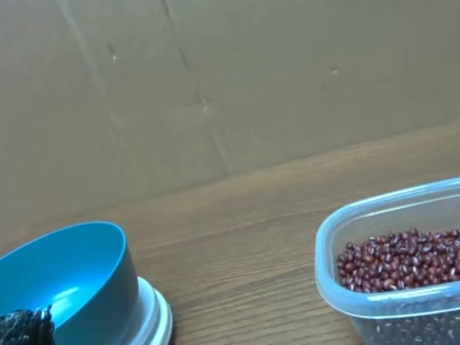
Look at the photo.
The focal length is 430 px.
- Should a centred tool travel away from or towards the right side of the frame to grab the round blue bowl seen at 69,275?
- Away from
- Suppose two copies of the round blue bowl seen at 69,275 slid sideways at the same speed in opposite directions. Which way, right or left, is the one that exits the photo first going?
- Left
